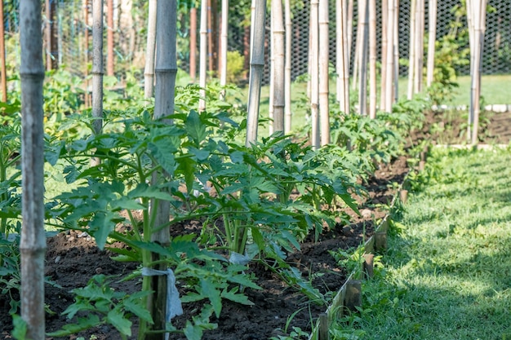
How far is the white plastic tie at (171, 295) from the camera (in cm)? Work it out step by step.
Edge pixels: (142, 268), (170, 321)
Physical size ≈ 19.4 cm
Size in pixels = √((170 - 142)² + (321 - 268)²) = 60 px
Focal length ≈ 710 px
Depth = focal length × physical size / size in pixels = 710 × 19.4 / 60 = 229.6 cm
